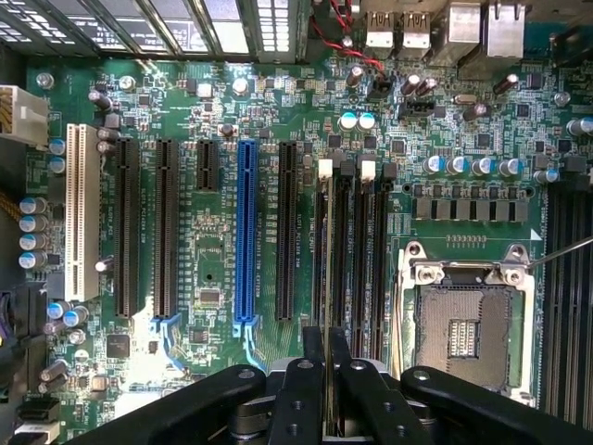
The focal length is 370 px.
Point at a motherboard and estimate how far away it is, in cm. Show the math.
Location: (219, 208)
Opposite edges: (26, 249), (543, 238)
Size in the image = √((543 − 26)² + (249 − 238)²) = 517 px
True size ≈ 26.8 cm
Depth = focal length × true size / size in the image = 370 × 26.8 / 517 = 19.2 cm
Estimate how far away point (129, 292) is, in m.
0.182
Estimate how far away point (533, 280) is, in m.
0.193
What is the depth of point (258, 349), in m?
0.192
